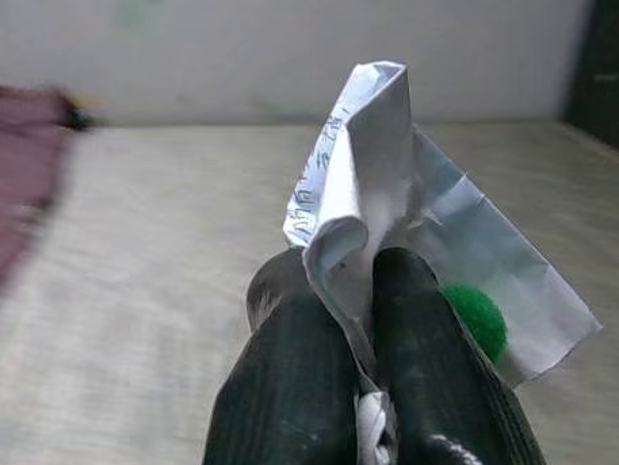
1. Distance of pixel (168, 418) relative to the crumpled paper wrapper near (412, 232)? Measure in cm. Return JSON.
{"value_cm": 53.9}
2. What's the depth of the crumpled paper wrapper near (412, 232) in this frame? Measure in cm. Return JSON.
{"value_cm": 10.9}
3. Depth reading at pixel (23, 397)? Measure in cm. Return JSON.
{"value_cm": 60.0}
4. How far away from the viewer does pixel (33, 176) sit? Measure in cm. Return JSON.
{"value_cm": 101.0}
